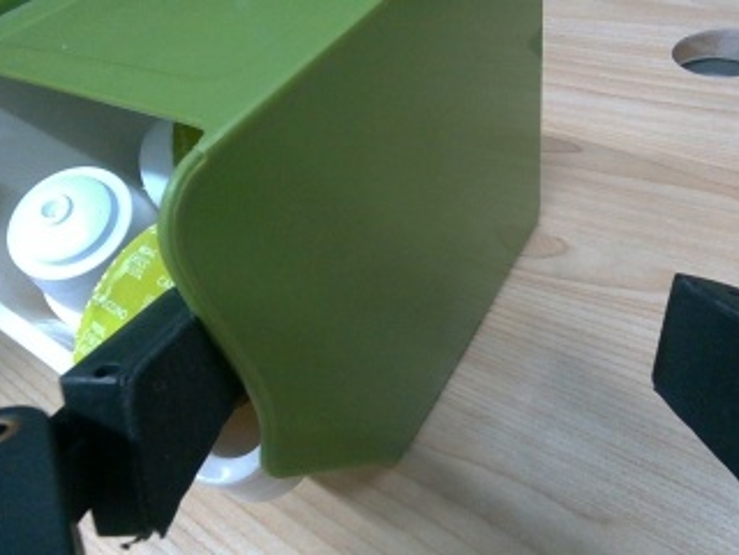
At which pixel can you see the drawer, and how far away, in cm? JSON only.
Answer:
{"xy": [354, 260], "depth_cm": 10.5}

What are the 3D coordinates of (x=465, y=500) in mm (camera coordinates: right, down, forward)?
(30, 69, 153)

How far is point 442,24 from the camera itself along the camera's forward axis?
106mm

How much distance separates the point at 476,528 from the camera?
14.7 centimetres

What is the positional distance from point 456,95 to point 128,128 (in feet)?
0.41

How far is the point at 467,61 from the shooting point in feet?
0.40

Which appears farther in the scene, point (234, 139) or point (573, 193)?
point (573, 193)

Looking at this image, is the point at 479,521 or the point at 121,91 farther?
the point at 479,521

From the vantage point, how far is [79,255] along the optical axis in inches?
5.65

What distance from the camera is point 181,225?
0.225 feet

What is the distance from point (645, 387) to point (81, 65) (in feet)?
0.57

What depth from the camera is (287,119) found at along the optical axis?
78mm

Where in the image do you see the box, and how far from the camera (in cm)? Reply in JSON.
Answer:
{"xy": [372, 206], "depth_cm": 10.5}

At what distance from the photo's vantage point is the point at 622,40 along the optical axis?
0.29 metres

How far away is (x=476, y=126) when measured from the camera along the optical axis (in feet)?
0.44

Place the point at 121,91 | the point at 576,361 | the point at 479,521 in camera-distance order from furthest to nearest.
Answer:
the point at 576,361, the point at 479,521, the point at 121,91

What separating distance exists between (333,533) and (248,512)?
0.03 meters

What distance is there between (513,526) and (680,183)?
16.1 centimetres

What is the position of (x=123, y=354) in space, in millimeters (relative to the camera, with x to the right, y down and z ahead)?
(-30, 9, 63)
